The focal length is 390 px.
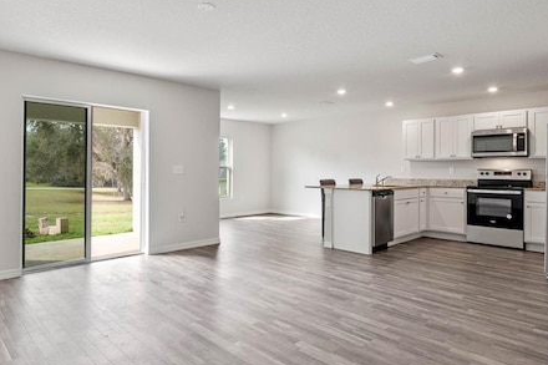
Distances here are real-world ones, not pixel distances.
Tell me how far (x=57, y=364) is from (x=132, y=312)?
0.88m

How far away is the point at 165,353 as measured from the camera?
8.51ft

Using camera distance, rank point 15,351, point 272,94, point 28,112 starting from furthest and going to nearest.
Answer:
1. point 272,94
2. point 28,112
3. point 15,351

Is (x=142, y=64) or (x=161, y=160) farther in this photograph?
(x=161, y=160)

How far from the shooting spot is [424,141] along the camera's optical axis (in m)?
7.42

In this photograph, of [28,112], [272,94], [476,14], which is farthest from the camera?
[272,94]

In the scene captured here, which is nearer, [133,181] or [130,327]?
[130,327]

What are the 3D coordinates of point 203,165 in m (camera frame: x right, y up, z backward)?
(-1.12, 0.28, -6.14)

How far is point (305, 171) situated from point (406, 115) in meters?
2.99

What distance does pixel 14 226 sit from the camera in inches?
168

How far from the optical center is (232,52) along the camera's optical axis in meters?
4.22

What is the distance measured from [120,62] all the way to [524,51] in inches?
181

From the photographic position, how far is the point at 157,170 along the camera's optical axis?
5.53 meters

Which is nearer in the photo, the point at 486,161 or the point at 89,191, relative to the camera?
the point at 89,191

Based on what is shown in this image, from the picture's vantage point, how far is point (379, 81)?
5.71m

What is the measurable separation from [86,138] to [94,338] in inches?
111

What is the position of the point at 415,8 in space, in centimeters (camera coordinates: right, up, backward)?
(112, 139, -308)

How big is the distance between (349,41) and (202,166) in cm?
314

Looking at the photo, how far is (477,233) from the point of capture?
649cm

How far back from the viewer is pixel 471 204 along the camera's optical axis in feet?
21.5

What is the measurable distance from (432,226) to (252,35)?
16.6ft

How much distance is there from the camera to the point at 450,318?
327cm

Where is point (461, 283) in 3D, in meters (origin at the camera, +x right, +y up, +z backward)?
(1.96, -1.05, -4.27)
